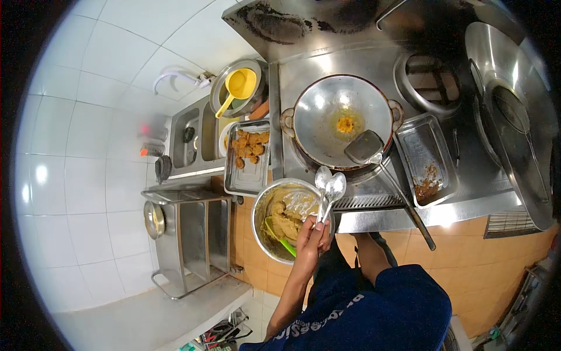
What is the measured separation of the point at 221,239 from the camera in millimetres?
1477

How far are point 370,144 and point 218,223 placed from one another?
1.440m

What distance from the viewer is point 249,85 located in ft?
2.494

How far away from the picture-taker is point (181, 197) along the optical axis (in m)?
1.346

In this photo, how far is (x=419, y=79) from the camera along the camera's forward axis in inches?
27.61

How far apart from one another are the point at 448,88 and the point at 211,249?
7.446ft

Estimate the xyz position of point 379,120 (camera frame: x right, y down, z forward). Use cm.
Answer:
(29.3, -18.9, 51.6)

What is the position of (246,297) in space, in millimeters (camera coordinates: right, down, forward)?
(-464, 1267, 1551)

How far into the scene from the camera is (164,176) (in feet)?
3.650

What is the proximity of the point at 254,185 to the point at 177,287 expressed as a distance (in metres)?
1.338

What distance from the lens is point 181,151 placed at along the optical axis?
117.5cm

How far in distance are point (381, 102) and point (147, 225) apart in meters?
1.658

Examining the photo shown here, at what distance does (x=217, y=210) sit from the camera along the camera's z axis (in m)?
1.537

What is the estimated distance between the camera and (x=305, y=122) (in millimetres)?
620

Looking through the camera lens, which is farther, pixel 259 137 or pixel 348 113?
pixel 259 137

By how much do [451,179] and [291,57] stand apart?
32.98 inches

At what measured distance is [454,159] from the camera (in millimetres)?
440

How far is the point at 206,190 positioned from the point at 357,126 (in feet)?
4.784

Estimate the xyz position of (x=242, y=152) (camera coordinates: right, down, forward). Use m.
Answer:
(-0.225, -0.117, 0.825)
